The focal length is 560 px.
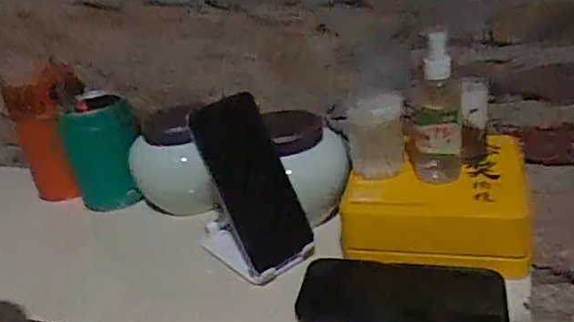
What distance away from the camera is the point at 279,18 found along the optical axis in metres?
0.632

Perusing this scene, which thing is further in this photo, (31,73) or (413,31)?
(31,73)

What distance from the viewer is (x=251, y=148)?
535mm

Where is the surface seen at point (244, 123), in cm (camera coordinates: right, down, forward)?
(-4.0, -3.5, 52.6)

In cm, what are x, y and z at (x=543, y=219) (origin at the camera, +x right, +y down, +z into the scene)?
(28.9, 6.6, 63.5)

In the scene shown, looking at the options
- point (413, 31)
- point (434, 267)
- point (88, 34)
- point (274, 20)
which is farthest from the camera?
point (88, 34)

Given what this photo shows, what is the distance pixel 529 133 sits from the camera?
0.617 m

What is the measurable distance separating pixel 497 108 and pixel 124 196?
452 mm

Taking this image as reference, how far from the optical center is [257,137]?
1.750ft

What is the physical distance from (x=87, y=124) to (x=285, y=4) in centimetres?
28.3

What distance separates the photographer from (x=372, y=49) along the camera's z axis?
0.640m

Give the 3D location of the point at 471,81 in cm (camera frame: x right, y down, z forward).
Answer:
(18.0, -7.7, 54.8)

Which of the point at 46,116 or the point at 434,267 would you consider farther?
the point at 46,116

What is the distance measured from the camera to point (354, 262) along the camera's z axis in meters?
0.514

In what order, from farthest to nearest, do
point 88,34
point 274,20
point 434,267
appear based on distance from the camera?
point 88,34, point 274,20, point 434,267

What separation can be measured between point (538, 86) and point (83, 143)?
0.530 metres

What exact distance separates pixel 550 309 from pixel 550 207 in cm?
15.1

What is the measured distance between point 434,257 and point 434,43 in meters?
0.189

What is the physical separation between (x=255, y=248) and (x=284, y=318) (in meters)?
0.127

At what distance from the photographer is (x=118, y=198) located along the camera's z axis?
0.701m

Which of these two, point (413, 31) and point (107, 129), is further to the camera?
point (107, 129)

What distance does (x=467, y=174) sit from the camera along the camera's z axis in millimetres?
533

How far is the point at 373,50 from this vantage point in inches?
25.44
